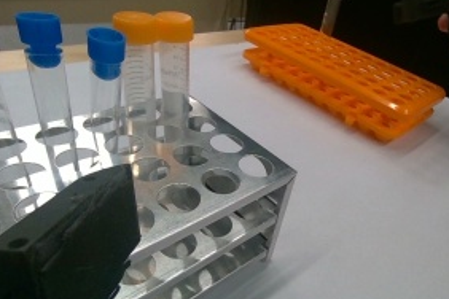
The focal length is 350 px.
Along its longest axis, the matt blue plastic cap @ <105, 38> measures 2.3 cm.
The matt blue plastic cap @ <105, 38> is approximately 1.6 cm in width.
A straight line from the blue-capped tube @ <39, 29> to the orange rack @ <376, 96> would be 30.4 cm long.
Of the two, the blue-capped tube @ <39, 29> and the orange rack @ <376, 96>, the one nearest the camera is the blue-capped tube.
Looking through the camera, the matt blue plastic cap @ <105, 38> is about 15.3 cm away.
